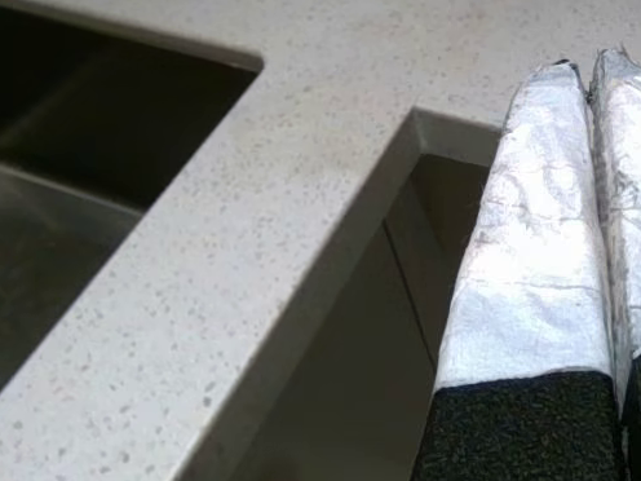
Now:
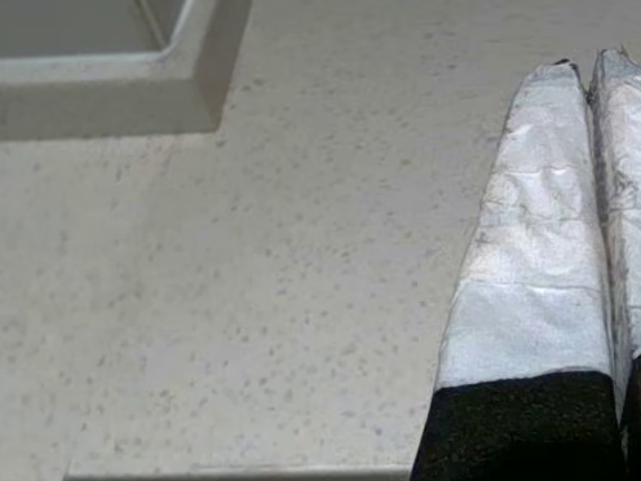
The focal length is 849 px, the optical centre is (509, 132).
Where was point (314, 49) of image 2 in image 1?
out of view
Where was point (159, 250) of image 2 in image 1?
out of view
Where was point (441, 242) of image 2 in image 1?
out of view
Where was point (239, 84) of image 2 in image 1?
out of view
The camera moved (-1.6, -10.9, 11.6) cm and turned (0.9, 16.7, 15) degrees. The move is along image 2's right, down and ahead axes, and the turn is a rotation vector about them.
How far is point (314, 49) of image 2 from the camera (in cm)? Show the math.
Same point in image 1: out of view, so can't triangulate
Depth by eye: about 48.3 cm
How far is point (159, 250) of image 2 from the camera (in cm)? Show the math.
Same point in image 1: out of view, so can't triangulate
Depth by eye: about 39.3 cm
